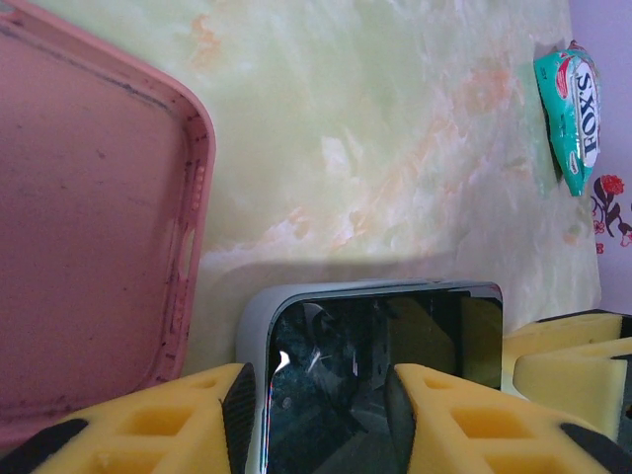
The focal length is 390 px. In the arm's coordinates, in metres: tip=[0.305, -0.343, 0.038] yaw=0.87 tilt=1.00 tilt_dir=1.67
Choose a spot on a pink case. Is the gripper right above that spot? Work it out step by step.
Pink case: at (109, 143)
Going straight down, the gripper lands at: (296, 353)
Offset right in the picture ~ -0.046 m
Offset up in the picture ~ 0.046 m
Picture right, in the arm's axes = (cos(yaw), sin(yaw)) = (cos(0.87), sin(0.87)) = (0.645, 0.764)
Picture up, in the arm's axes = (-sin(yaw), cos(yaw)) = (-0.764, 0.645)
Move = offset right * picture right + offset up * picture up = -0.046 * (0.645, 0.764) + 0.046 * (-0.764, 0.645) = (-0.065, -0.005) m
Goal = tip + move = (0.305, -0.343) + (-0.065, -0.005) = (0.240, -0.348) m
Distance to move = sqrt((-0.065)**2 + (-0.005)**2) = 0.065 m
Lined up (within 0.02 m)? 0.065 >= 0.02, so no
